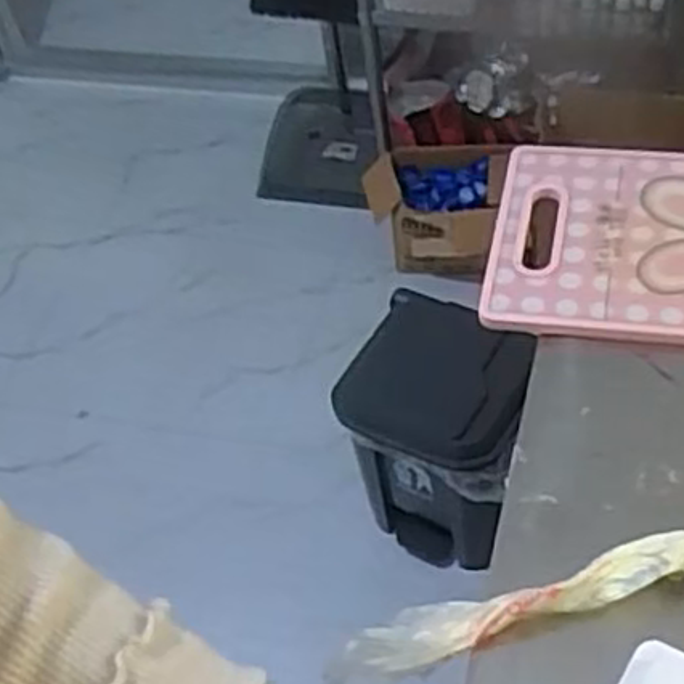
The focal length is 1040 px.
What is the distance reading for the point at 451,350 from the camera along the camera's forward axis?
4.326 ft

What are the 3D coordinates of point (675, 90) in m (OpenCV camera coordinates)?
(0.541, -0.407, 1.678)

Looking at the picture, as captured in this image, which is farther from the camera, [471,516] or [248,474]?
[248,474]

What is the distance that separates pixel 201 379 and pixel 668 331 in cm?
113.8

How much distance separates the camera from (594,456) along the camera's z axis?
0.729 metres

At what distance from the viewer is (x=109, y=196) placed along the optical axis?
2.206 m

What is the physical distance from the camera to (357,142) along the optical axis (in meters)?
2.099

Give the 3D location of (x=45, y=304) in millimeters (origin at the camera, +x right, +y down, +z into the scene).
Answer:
(-554, -68, 2021)

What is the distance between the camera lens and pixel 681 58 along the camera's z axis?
1.622 meters

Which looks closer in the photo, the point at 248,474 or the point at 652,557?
the point at 652,557

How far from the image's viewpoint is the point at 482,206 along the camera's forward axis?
1.754 m

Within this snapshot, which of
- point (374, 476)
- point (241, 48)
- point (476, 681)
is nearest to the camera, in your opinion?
point (476, 681)

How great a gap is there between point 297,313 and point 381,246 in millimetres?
189

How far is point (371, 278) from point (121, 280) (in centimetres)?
49.2

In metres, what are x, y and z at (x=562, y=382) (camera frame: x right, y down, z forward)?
(0.168, 0.031, 0.776)

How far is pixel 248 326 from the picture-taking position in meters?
1.864

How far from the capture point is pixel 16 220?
2225 millimetres

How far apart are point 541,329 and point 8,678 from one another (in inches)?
19.80

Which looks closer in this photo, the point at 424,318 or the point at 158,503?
the point at 424,318

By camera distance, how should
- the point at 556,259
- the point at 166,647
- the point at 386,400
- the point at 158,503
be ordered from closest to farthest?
the point at 166,647 → the point at 556,259 → the point at 386,400 → the point at 158,503

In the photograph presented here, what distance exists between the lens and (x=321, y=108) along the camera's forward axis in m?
2.115

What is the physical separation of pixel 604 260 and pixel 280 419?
91.5 cm

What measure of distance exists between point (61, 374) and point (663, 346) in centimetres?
131.8
